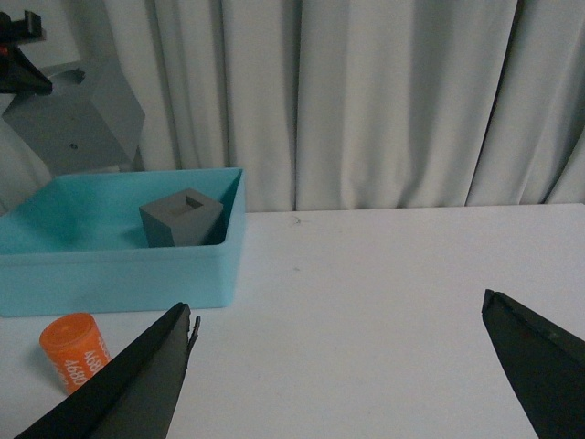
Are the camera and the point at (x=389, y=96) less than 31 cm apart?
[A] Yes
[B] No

B

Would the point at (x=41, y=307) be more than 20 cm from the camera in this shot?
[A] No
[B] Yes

B

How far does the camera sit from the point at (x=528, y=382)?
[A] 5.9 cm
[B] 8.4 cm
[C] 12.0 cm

B

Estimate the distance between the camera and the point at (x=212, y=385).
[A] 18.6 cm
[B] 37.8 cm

B

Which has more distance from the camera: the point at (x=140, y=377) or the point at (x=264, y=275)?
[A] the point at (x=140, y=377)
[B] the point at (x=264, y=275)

B

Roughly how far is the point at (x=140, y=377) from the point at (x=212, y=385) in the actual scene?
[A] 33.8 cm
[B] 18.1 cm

A

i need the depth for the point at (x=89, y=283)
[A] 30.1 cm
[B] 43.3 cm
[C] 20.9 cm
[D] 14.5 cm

B

